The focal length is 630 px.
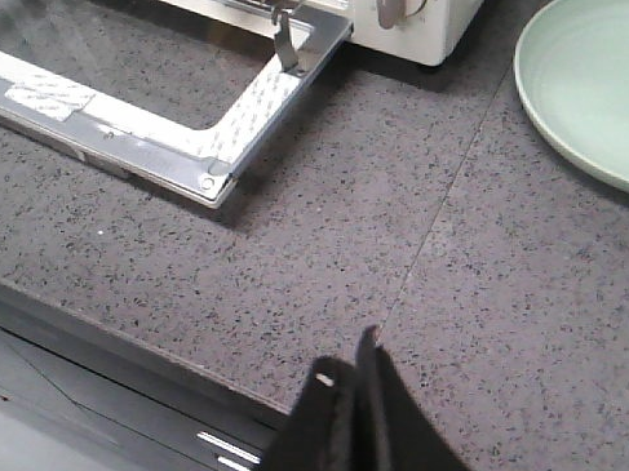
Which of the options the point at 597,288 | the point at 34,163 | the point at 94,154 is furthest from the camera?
the point at 34,163

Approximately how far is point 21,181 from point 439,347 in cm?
27.7

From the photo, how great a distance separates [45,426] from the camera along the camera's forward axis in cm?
113.6

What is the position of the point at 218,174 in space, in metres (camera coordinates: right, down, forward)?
(-0.052, -0.033, 0.351)

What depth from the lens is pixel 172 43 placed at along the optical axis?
475 millimetres

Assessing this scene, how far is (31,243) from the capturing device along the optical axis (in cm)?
38.2

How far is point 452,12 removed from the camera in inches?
14.70

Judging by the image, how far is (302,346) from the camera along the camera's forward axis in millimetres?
331

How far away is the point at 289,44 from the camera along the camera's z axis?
0.389 meters

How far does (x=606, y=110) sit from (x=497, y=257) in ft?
0.441

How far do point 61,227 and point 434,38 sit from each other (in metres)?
0.251

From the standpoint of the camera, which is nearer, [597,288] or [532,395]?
[532,395]

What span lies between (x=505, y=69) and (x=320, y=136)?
140mm

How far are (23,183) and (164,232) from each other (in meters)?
0.103

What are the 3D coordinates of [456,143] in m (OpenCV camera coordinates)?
(0.091, -0.059, 0.402)

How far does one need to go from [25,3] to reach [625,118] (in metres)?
0.450

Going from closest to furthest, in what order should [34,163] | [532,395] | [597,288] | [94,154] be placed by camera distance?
1. [532,395]
2. [597,288]
3. [94,154]
4. [34,163]

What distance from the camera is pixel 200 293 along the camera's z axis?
353 mm

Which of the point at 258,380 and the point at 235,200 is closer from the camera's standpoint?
the point at 258,380

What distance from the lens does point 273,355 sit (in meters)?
0.329

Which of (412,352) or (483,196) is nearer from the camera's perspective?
(412,352)

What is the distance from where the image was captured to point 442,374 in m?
0.317

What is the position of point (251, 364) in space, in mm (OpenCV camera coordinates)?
(-32, 66, 326)
